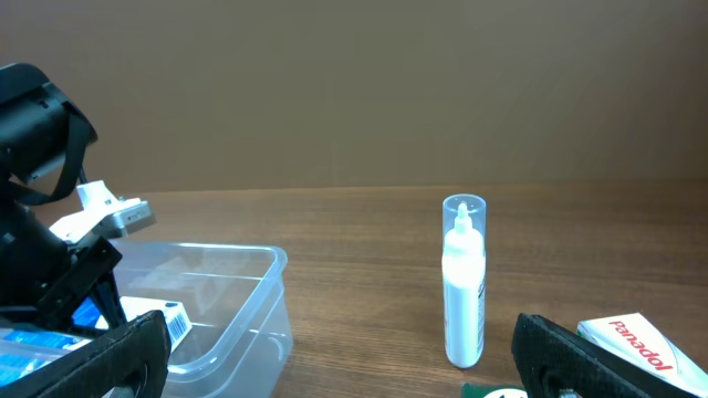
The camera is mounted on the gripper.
<question>In a 1x2 grid whose cells are indexed by decreasing x, which cell contains the container near (222, 278), column 1 or column 0?
A) column 1
B) column 0</question>
<answer>A</answer>
<question>Which way, right or left, should the robot turn its wrist to bring the spray bottle near (462, 206) to the middle of the picture?
A) right
B) left</question>
<answer>A</answer>
